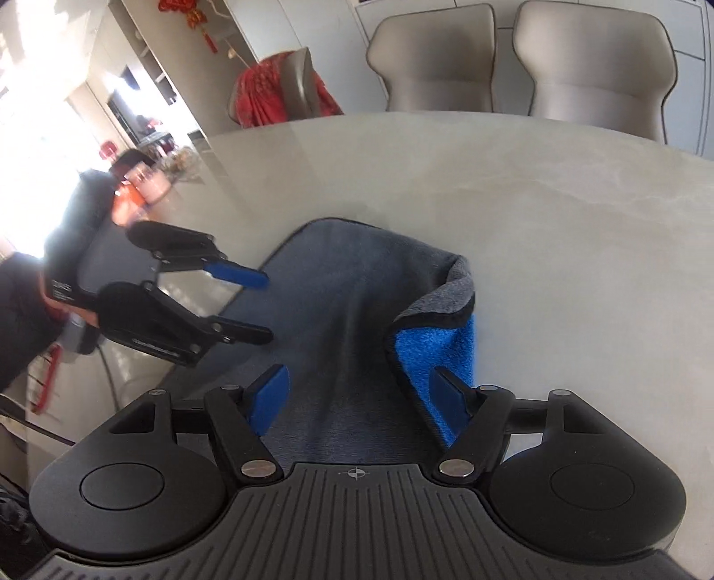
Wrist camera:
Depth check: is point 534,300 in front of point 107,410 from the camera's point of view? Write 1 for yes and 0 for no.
1
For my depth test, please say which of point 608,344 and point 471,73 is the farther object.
Point 471,73, it's more distant.
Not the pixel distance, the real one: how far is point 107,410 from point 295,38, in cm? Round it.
About 158 cm.
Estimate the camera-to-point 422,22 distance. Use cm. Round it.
That's 75 cm.
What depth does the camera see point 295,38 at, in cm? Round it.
I'd say 119 cm.
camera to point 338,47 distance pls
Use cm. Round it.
Depth: 113 cm.
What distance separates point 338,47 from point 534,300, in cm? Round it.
Looks like 140 cm.
